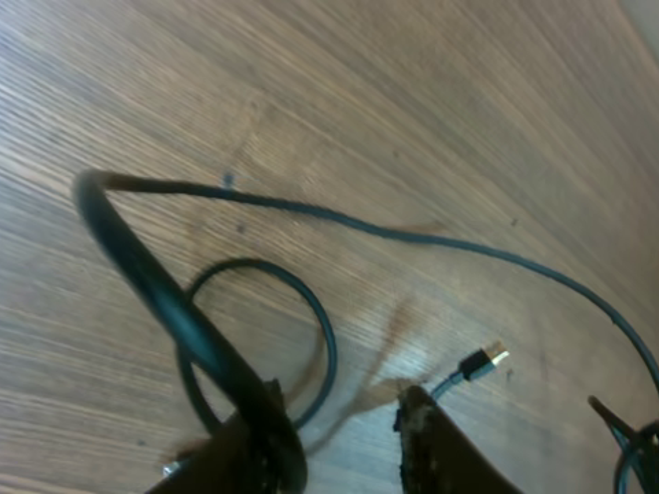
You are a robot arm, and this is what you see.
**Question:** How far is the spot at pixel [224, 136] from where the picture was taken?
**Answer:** approx. 243 mm

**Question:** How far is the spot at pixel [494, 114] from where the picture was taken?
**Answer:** approx. 337 mm

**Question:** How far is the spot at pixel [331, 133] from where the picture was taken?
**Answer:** approx. 273 mm

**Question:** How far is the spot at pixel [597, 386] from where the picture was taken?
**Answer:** approx. 425 mm

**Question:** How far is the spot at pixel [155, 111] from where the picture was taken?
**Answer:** approx. 227 mm

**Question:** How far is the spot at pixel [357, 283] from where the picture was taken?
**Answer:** approx. 288 mm

